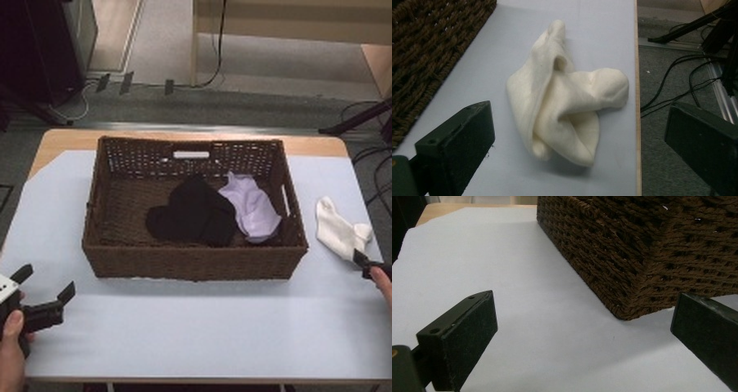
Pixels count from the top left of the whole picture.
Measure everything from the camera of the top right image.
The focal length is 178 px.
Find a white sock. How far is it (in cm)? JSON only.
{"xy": [567, 106], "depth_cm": 12.2}
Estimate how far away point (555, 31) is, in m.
0.204
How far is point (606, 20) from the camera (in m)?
0.244
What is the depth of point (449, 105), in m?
0.178
